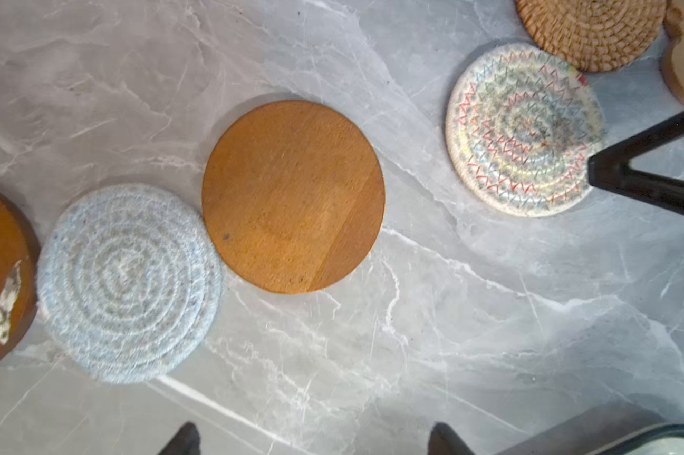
- the smooth brown disc at (295,182) breadth: 108 mm.
- the grey woven coaster at (129,270) width across: 103 mm.
- the grey woven coaster at (129,270) z distance from camera: 207 mm.
- the smooth brown disc at (295,182) depth from viewpoint: 212 mm.
